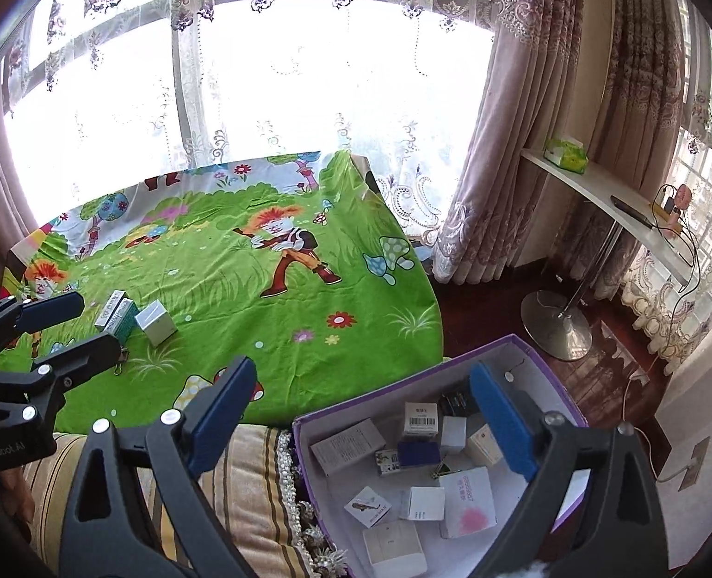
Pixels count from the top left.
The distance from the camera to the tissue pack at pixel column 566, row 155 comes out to 0.627 m.
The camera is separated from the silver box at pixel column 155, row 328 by 0.300 m.
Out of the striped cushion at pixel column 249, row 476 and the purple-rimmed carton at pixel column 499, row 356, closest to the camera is the striped cushion.
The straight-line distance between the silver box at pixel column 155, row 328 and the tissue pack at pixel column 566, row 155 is 1.070 m.
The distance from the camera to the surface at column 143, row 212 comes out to 0.557 m.
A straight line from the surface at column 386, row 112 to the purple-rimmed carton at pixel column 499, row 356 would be 0.727 m long.
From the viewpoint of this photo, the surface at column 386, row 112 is 0.723 m away.
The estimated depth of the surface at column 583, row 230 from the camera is 1.112 m.
